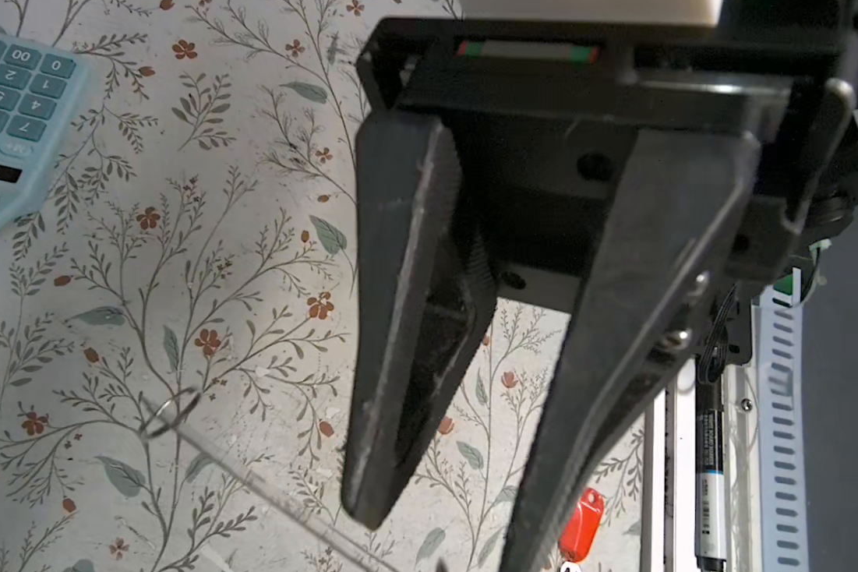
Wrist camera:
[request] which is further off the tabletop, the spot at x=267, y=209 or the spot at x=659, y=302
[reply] spot at x=659, y=302
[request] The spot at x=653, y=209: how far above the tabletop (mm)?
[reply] 279
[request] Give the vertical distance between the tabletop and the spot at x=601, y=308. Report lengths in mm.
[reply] 272
